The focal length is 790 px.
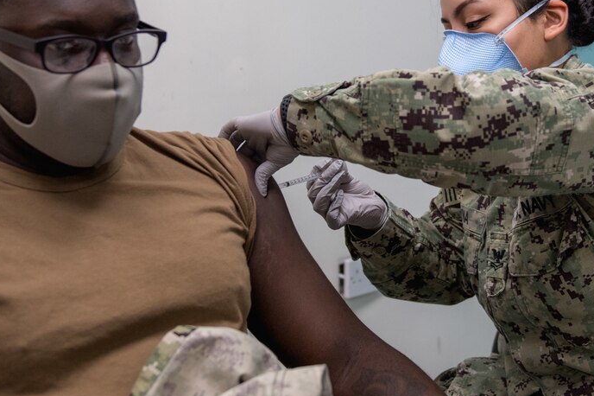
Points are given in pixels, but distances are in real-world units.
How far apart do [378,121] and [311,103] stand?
0.14 m

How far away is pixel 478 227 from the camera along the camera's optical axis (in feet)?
5.52

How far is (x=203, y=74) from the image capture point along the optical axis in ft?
6.13

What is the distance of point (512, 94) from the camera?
4.05 feet

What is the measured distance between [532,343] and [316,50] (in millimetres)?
972

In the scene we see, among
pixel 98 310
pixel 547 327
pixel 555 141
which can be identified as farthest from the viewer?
pixel 547 327

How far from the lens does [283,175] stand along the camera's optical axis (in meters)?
2.05

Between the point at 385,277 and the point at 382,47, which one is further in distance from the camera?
the point at 382,47

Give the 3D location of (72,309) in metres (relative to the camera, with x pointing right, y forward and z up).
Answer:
(-0.29, 1.02, -0.14)

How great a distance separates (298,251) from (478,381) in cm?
58

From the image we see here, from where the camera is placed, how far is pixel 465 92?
124 centimetres

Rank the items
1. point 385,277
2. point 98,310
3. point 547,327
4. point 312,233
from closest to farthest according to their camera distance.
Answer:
1. point 98,310
2. point 547,327
3. point 385,277
4. point 312,233

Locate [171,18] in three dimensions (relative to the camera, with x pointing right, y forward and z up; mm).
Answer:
(-288, 1791, 411)

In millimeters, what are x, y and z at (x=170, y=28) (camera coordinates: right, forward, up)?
(-290, 1792, 389)

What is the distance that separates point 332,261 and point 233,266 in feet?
3.44

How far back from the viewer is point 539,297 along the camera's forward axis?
1478 mm

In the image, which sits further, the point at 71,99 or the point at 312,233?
the point at 312,233

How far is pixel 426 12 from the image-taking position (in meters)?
2.40

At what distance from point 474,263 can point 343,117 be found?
1.76 feet

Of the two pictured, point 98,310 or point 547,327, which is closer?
point 98,310

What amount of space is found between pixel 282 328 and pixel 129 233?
0.35m

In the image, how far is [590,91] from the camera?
131 centimetres

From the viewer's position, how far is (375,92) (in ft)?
4.19
